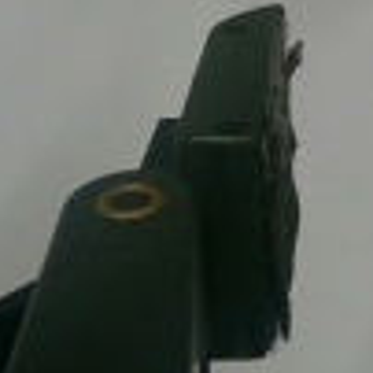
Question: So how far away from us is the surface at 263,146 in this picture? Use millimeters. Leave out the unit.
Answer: 80

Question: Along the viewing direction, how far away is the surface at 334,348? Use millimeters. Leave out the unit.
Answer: 186

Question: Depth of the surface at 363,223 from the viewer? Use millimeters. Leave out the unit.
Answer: 192

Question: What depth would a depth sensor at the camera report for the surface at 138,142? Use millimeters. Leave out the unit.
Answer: 196

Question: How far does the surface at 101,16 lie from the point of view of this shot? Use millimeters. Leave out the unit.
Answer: 202

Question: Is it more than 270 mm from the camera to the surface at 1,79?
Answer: No.

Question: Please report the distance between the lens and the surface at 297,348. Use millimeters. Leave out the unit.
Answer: 186

